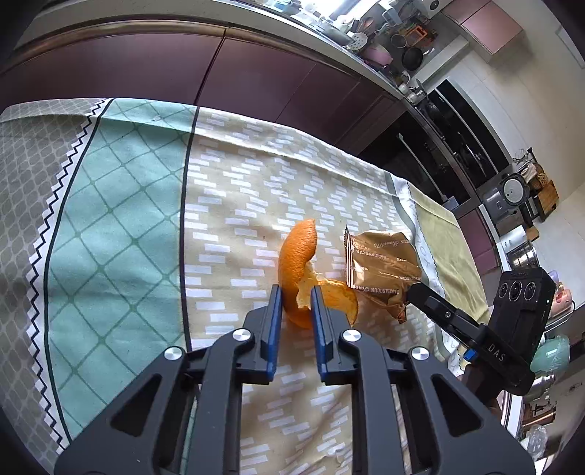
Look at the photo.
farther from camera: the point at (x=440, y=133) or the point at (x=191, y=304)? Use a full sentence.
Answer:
Comparing the point at (x=191, y=304) and the point at (x=440, y=133), the more distant object is the point at (x=440, y=133).
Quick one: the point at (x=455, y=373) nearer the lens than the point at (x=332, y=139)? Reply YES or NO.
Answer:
YES
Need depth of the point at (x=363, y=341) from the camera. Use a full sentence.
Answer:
From where the picture was taken, the point at (x=363, y=341) is about 7.2 centimeters away.
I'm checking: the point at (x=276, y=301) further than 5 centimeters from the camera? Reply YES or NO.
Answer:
YES
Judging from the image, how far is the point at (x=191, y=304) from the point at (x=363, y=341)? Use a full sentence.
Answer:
The point at (x=363, y=341) lies at a distance from the point at (x=191, y=304) of about 8.7 centimeters.
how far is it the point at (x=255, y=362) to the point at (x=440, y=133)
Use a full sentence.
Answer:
The point at (x=255, y=362) and the point at (x=440, y=133) are 171.5 centimeters apart.
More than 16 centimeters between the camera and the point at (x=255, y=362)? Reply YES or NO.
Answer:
NO
